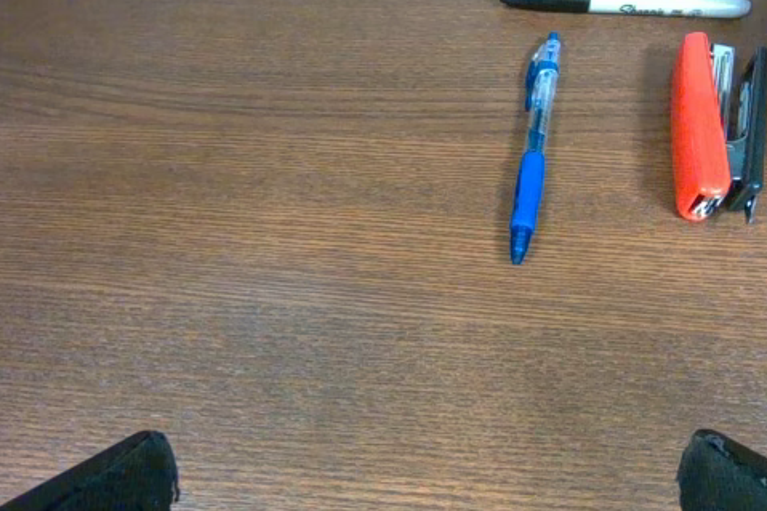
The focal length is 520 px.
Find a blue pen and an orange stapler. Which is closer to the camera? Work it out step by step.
Blue pen: pixel (545, 68), depth ≈ 26.8 cm
Orange stapler: pixel (718, 135), depth ≈ 22.6 cm
Depths: 22.6 < 26.8
Closer: orange stapler
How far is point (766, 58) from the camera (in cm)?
25.3
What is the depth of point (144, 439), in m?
0.09
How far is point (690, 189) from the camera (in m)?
0.22
